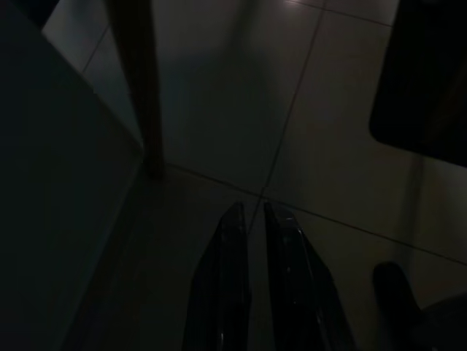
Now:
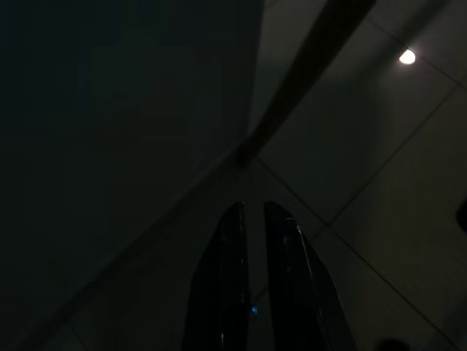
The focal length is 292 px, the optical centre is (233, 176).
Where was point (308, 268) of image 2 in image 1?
on the gripper
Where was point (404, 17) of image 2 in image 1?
out of view
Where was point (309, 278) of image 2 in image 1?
on the gripper
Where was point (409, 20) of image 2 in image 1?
out of view
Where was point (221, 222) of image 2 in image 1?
on the gripper
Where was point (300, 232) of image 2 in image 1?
on the gripper
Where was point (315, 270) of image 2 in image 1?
on the gripper
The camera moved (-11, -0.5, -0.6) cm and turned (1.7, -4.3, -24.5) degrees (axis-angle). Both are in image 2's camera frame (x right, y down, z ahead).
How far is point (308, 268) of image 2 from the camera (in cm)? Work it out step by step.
Match in image 1: it moves with the camera, so can't triangulate
Depth by eye ≈ 7.5 cm
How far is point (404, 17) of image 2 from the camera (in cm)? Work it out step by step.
Match in image 1: out of view, so can't triangulate
Depth by eye ≈ 89.8 cm
